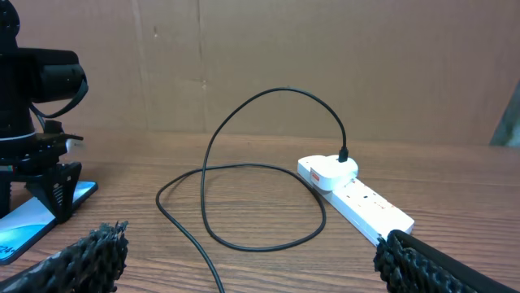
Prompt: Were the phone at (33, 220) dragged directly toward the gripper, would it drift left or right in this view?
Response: right

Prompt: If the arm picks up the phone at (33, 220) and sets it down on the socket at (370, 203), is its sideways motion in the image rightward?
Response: yes

